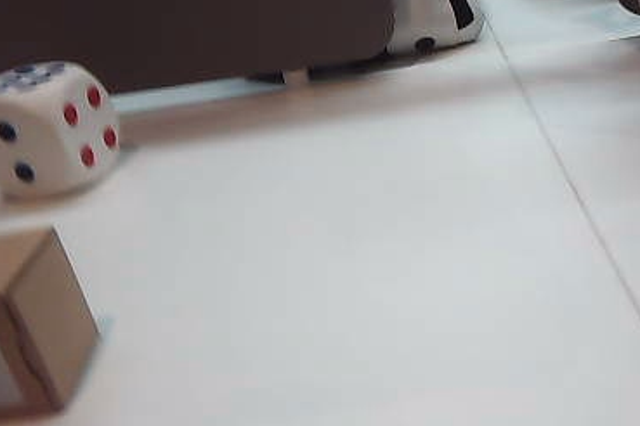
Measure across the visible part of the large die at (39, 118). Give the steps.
True size ~ 10.8 cm
Edge pixels: (27, 67), (59, 196)
Size in pixels = sqrt((59 - 27)**2 + (196 - 67)**2) = 133 px
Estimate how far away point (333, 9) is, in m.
0.71
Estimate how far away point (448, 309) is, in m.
0.40
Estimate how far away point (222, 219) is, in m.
0.53
